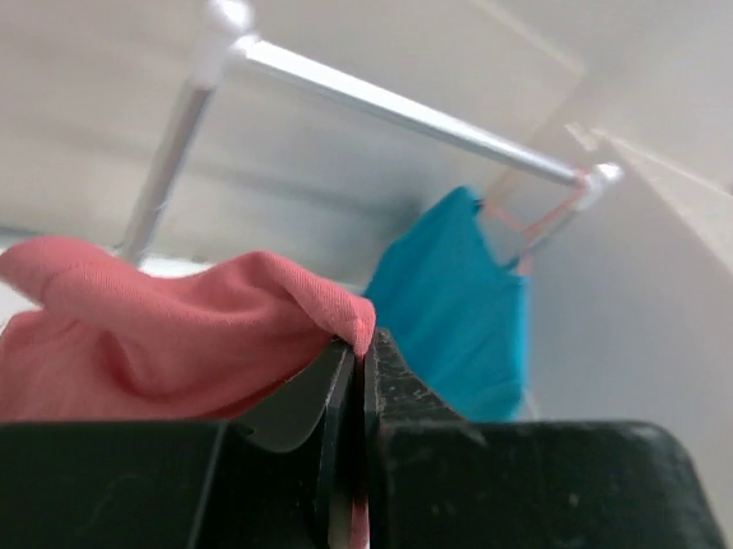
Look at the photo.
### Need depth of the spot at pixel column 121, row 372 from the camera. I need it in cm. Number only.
15.3

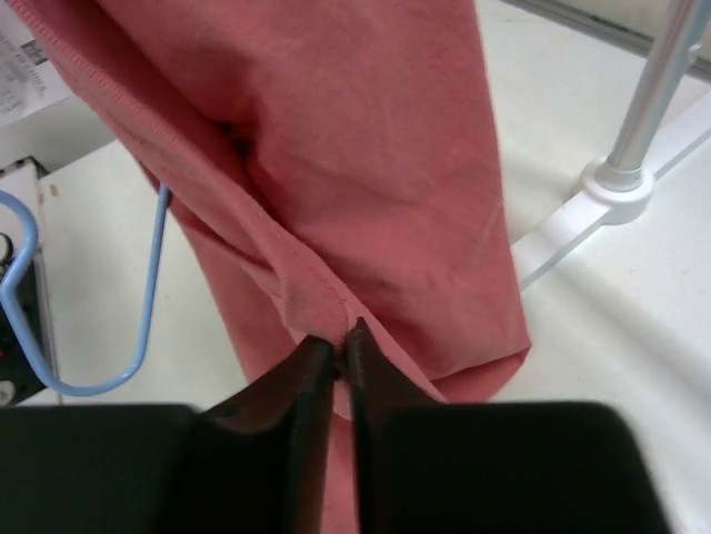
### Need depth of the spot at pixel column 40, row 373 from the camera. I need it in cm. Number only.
38.6

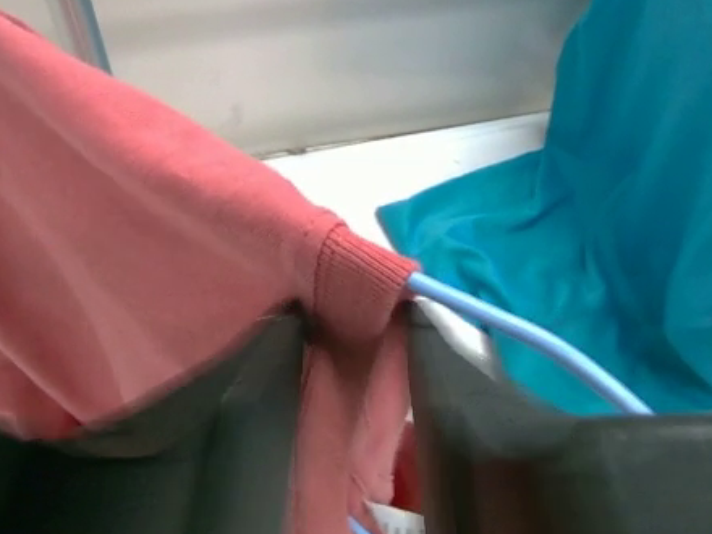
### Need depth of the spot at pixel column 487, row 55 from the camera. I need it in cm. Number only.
74.9

